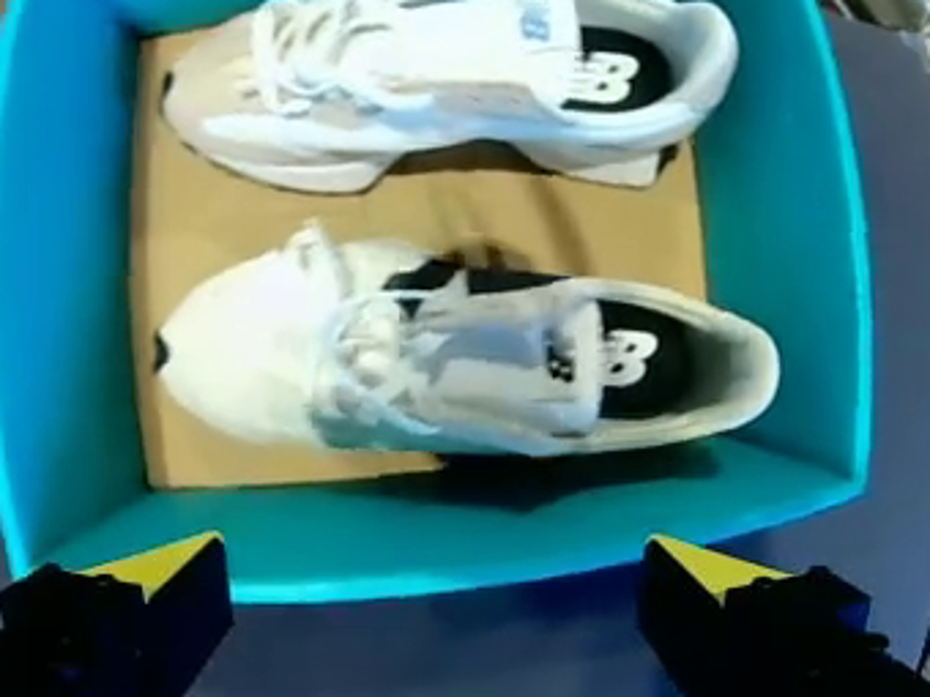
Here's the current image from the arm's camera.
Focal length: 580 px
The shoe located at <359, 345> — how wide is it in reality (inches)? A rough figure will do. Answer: 3 inches
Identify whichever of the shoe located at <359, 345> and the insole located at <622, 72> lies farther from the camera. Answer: the insole
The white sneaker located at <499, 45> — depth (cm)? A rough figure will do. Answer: 22 centimetres
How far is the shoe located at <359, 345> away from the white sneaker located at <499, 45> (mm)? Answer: 142 millimetres
